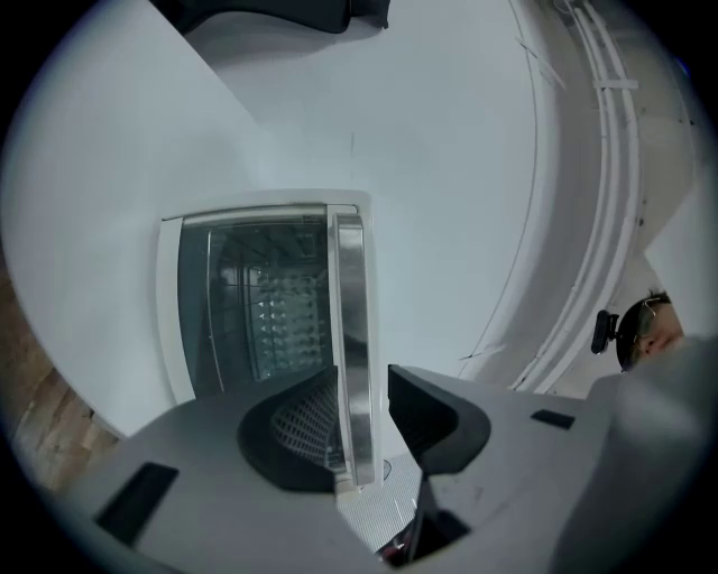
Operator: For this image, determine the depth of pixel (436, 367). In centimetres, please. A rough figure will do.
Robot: 117
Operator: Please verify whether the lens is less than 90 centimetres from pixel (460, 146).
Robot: yes
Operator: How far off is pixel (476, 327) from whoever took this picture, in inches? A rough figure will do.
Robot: 42
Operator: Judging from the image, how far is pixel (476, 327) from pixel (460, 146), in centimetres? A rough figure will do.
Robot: 112
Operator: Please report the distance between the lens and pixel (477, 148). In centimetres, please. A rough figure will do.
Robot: 53
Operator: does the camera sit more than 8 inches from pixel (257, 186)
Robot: yes
